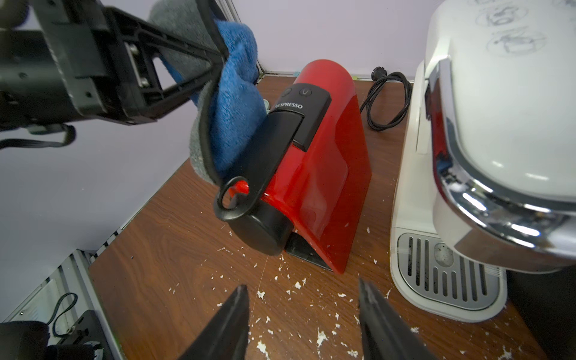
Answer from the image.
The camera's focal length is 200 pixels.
Q1. you're the gripper. is the blue fluffy cloth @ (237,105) less than 10 centimeters from your fingertips? Format: JSON
A1. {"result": false}

Q2. To get my fingers lined up with the white coffee machine @ (484,215), which way and how far do I move sideways (centimeters)? No need to be exact. Format: JSON Use signs: + is right.
A2. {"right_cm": 8}

Q3. to reach the red machine @ (297,181) the gripper should move how much each direction in its frame
Measure in centimeters. No need to be exact. Format: JSON Positive means right and down and forward.
A3. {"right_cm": 0, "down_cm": -1, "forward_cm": 9}

Q4. Determine whether the drip tray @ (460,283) is within 13 centimeters of the end-effector fingertips. Format: JSON
A4. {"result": false}

Q5. find the forward offset of the white coffee machine @ (484,215) from the fingertips along the gripper's pointing direction
Measure in centimeters. No need to be exact. Format: JSON
A5. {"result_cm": 1}

